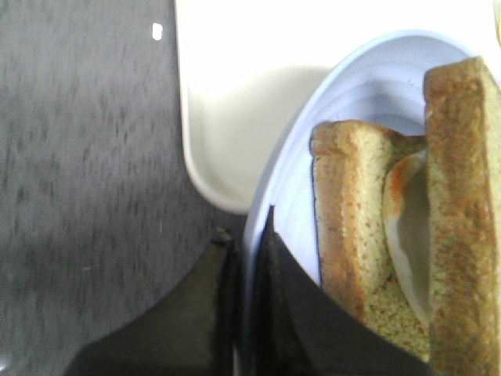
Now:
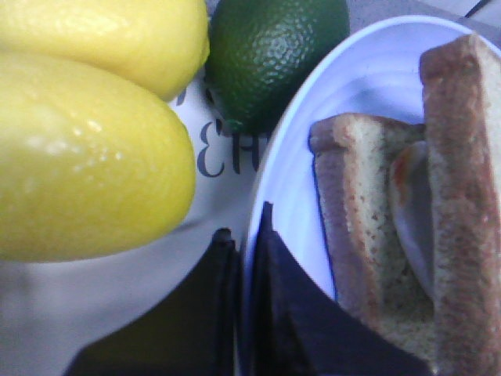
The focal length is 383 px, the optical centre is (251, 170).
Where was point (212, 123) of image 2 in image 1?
out of view
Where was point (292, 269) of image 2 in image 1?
on the gripper
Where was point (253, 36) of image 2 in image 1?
out of view
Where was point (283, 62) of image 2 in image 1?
out of view
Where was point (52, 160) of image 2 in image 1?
out of view
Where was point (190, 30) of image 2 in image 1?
out of view
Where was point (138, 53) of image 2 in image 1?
out of view
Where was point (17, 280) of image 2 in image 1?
out of view
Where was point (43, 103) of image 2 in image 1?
out of view
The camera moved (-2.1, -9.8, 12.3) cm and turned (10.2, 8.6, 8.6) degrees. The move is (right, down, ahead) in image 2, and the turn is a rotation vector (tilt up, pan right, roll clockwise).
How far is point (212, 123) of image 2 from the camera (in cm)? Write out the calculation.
Match in image 1: out of view, so can't triangulate
Estimated depth ≈ 19.1 cm
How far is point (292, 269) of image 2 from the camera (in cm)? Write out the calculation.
Match in image 1: it moves with the camera, so can't triangulate
Estimated depth ≈ 9.3 cm
